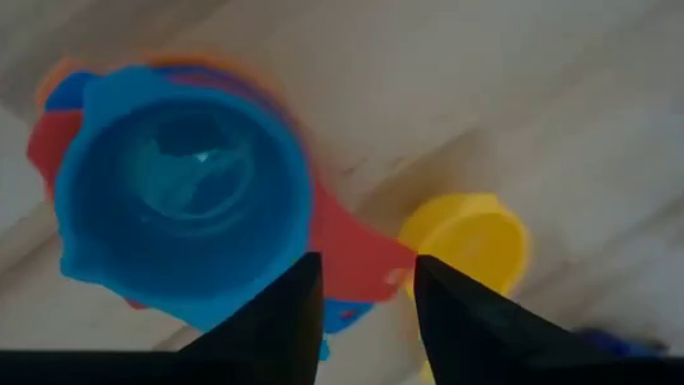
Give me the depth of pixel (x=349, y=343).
0.258m.

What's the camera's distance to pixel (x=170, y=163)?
0.161m.

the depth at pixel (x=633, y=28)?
0.211m.

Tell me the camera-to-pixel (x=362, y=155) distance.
0.204m.

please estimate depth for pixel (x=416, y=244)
0.200m.

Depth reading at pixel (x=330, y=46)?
0.179m.

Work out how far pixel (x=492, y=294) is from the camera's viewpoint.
0.082m.

